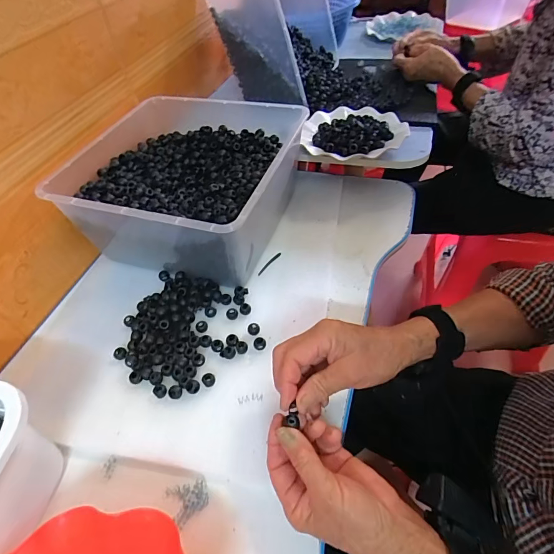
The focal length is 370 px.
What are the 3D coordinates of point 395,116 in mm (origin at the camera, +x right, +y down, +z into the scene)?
(211, -287, 656)

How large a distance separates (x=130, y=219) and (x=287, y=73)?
17.88 inches

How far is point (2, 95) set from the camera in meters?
0.433

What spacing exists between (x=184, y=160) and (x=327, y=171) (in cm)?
27.0

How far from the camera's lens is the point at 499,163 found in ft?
2.353

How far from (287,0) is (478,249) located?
81.2 centimetres

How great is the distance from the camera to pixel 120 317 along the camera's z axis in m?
0.501

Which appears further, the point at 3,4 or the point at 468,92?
the point at 468,92

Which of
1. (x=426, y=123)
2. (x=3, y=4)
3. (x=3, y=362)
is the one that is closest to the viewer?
(x=3, y=4)

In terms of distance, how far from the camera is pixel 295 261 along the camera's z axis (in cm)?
55.6

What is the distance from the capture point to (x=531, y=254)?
2.673 feet

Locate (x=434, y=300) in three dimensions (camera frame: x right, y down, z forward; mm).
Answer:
(430, 64, 1003)

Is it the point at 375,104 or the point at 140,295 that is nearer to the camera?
the point at 140,295

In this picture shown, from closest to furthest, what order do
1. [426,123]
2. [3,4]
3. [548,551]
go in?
[548,551] → [3,4] → [426,123]

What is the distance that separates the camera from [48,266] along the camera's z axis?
531mm

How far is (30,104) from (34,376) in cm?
34.6

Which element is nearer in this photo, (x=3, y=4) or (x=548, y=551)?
(x=548, y=551)

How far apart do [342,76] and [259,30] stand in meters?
0.207

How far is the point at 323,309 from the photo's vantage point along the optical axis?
0.501 metres

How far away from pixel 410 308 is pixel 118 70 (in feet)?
3.804

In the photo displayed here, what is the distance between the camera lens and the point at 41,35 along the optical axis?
46.6 centimetres

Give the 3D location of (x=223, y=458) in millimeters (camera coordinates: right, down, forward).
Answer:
(-56, 187, 379)

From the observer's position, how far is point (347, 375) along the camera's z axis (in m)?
0.326
